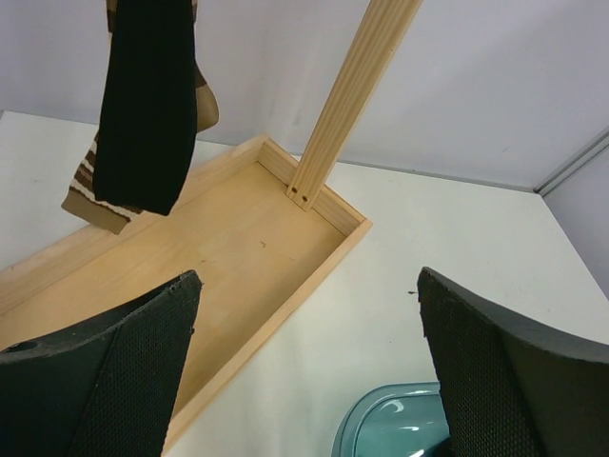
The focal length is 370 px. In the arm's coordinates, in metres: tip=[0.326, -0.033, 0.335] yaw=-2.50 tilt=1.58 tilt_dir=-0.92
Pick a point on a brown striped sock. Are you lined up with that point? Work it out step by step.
Brown striped sock: pixel (107, 216)
Spot straight below the gripper: (207, 437)
Gap right in the picture: about -0.152 m
Gap up in the picture: about 0.189 m
Picture right, in the arm's axes = (cos(yaw), sin(yaw)) = (cos(-2.50), sin(-2.50)) = (-0.801, -0.598)
Picture up, in the arm's axes = (-sin(yaw), cos(yaw)) = (0.598, -0.801)
Move = gap right * picture right + gap up * picture up = -0.152 * (-0.801, -0.598) + 0.189 * (0.598, -0.801) = (0.235, -0.060) m
Goal = tip + move = (0.326, -0.033) + (0.235, -0.060) = (0.561, -0.093) m
Distance to move = sqrt(0.235^2 + (-0.060)^2) = 0.243 m
Lined up (within 0.02 m)? 0.243 >= 0.02, so no
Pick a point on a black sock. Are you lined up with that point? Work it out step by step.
Black sock: pixel (148, 107)
Spot straight below the gripper: (207, 437)
Gap right in the picture: about -0.100 m
Gap up in the picture: about 0.151 m
Picture right, in the arm's axes = (cos(yaw), sin(yaw)) = (cos(-2.50), sin(-2.50)) = (-0.801, -0.598)
Picture up, in the arm's axes = (-sin(yaw), cos(yaw)) = (0.598, -0.801)
Move = gap right * picture right + gap up * picture up = -0.100 * (-0.801, -0.598) + 0.151 * (0.598, -0.801) = (0.170, -0.061) m
Goal = tip + move = (0.326, -0.033) + (0.170, -0.061) = (0.496, -0.094) m
Distance to move = sqrt(0.170^2 + (-0.061)^2) = 0.181 m
Lined up (within 0.02 m)? 0.181 >= 0.02, so no
